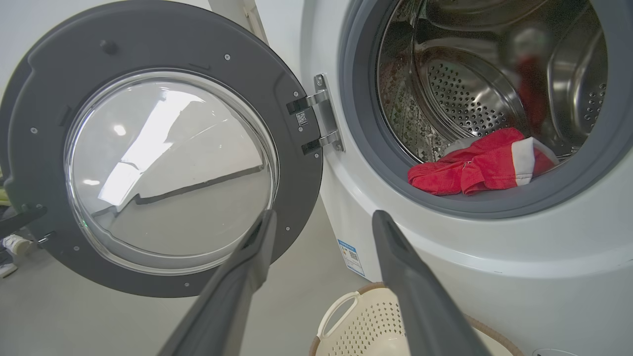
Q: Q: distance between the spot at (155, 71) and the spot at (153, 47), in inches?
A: They're about 1.1 in apart.
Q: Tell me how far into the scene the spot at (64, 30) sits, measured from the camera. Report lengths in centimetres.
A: About 24.9 cm from the camera.
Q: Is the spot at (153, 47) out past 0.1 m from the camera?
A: Yes.
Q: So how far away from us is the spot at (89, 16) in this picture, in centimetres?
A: About 25.2 cm.
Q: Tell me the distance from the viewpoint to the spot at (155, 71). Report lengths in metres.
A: I'd say 0.296 m.
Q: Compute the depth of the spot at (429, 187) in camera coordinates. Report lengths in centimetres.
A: Estimated at 34.7 cm.
